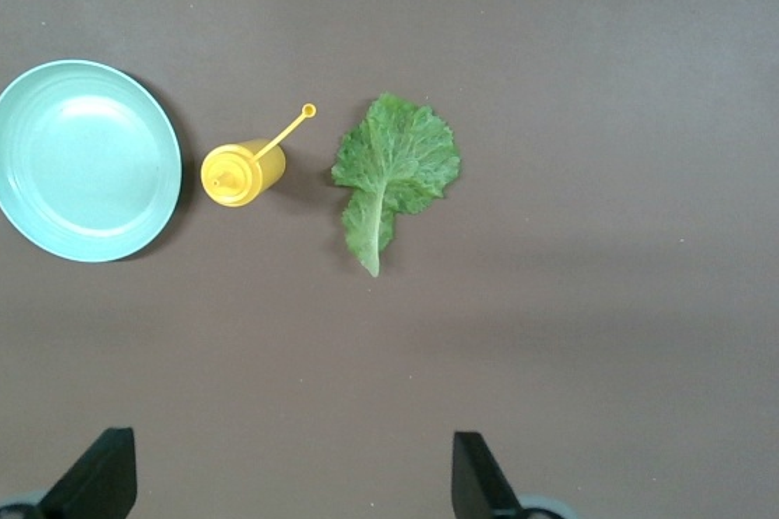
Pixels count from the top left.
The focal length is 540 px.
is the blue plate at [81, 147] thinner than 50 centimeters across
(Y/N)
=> Y
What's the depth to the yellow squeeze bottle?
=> Estimated at 39.9 centimeters.
